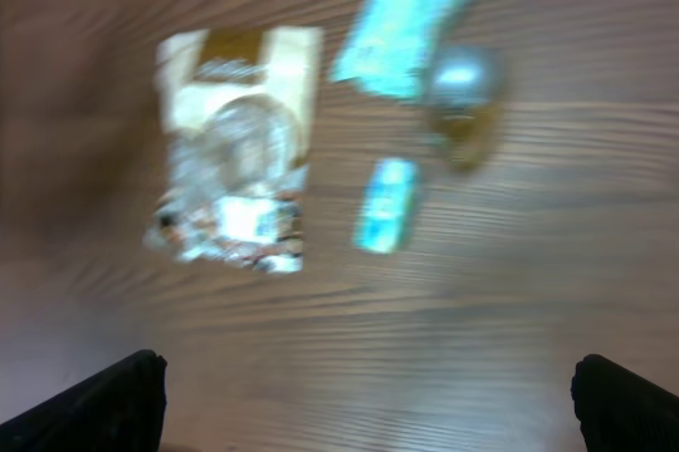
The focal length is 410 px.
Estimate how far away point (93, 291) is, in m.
0.450
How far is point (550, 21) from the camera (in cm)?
33.5
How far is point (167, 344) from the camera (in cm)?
42.6
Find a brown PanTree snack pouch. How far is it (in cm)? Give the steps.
Location: (237, 75)
Edges: (221, 259), (241, 32)
Apparent span = √((241 - 221)² + (259 - 32)²) = 228 px
Actual span ≈ 21.6 cm
Distance from the camera = focal length · actual span / apparent span = 410 · 21.6 / 228 = 38.8 cm
